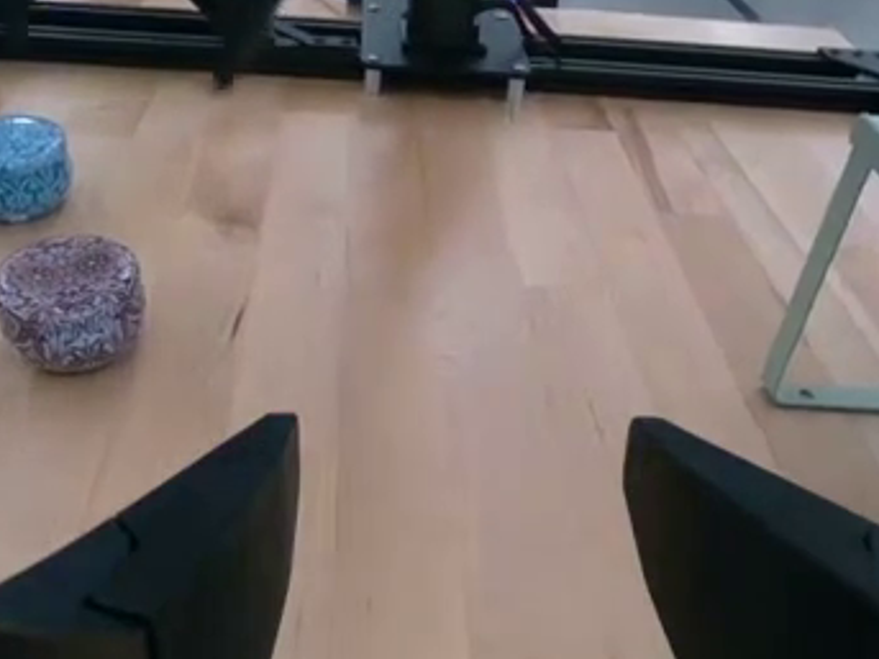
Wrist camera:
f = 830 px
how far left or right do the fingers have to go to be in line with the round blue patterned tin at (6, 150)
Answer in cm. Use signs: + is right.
-21.8
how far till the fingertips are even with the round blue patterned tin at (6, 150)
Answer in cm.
34.7
